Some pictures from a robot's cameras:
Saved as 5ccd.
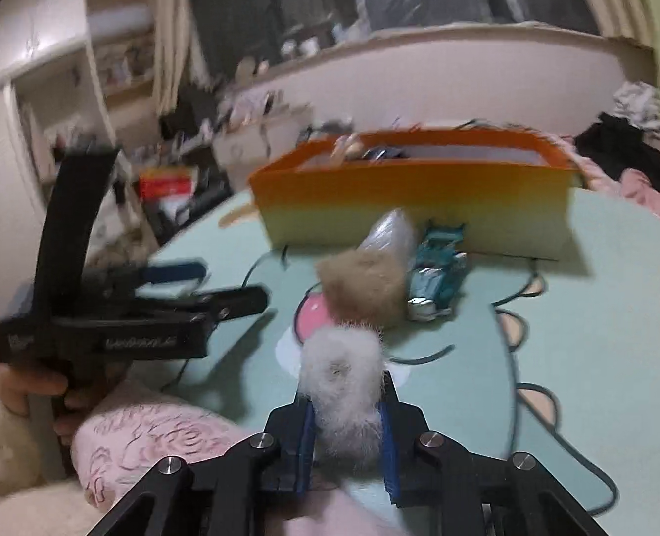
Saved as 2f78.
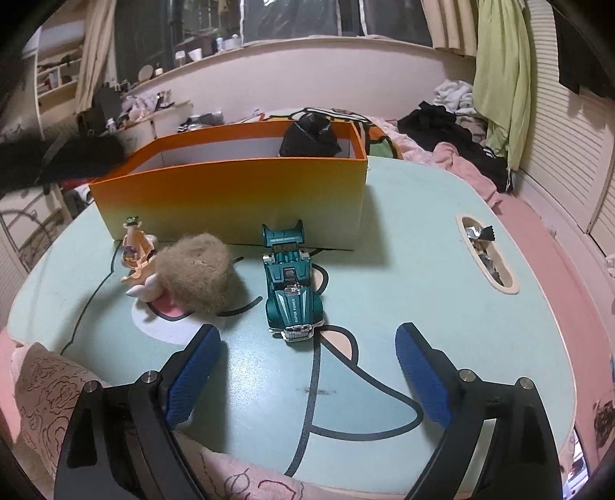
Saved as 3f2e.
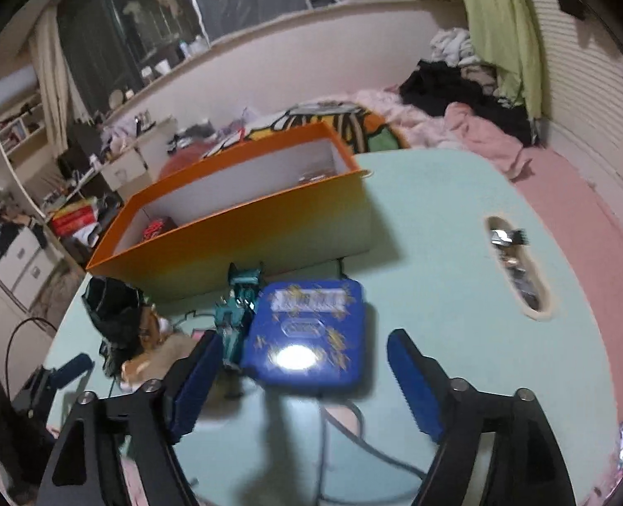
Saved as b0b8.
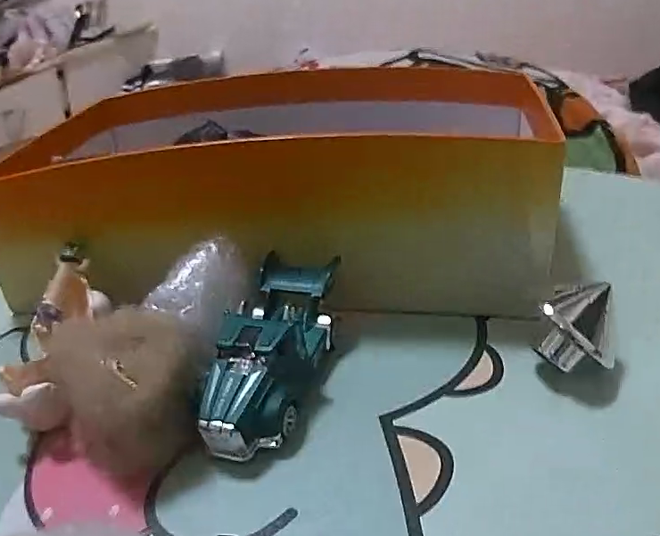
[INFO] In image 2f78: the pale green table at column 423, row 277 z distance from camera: 150 millimeters
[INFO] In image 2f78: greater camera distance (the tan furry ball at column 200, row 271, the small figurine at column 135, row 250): The small figurine
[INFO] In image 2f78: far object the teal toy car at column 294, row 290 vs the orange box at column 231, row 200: The orange box
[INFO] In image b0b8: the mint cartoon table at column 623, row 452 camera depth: 131 millimeters
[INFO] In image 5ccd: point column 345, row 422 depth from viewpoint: 92 millimeters
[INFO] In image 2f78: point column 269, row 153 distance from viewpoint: 238 millimeters
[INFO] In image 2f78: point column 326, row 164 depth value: 124 millimeters
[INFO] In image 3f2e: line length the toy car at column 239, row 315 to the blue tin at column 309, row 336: 47 millimeters
